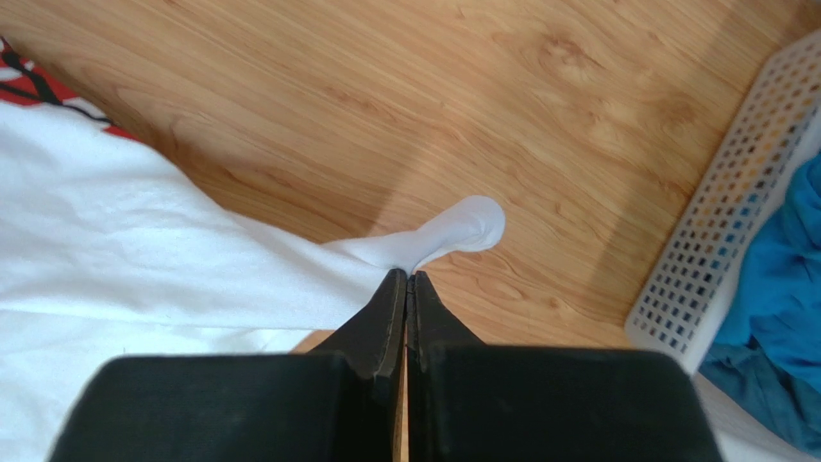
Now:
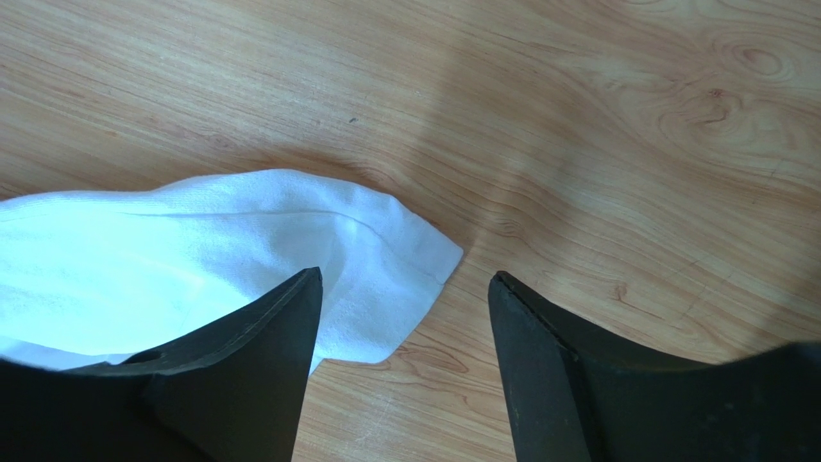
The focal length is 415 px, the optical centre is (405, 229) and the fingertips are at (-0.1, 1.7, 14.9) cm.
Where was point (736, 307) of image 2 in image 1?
[604, 217]
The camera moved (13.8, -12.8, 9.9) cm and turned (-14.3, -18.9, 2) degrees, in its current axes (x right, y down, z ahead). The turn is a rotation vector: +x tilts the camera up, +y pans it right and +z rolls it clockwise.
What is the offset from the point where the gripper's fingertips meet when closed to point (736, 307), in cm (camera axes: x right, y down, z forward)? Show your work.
In image 1: (604, 217)
Lens distortion: small
Without the rotation = (604, 217) rotated by (14.3, 18.9, -2) degrees = (828, 79)
Parallax in y = 79 - 307 = -228 px
Pixels from centre = 79 - 229 = -150 px
Depth = (focal length · move down - pixels from centre · move ahead) / parallax = (415 · (-12.8) - (-150) · 9.9) / (-228) = (-5312 - (-1485)) / (-228) = -3827 / (-228) = 16.8 cm
Right of the camera ≈ 13.6 cm
Down from the camera ≈ 3.2 cm
From the fingertips = (right, down, depth) - fingertips = (13.6, 3.2, 16.8) - (-0.1, 1.7, 14.9) = (13.7, 1.5, 1.9) cm
Would closing now pinch that exact spot? no
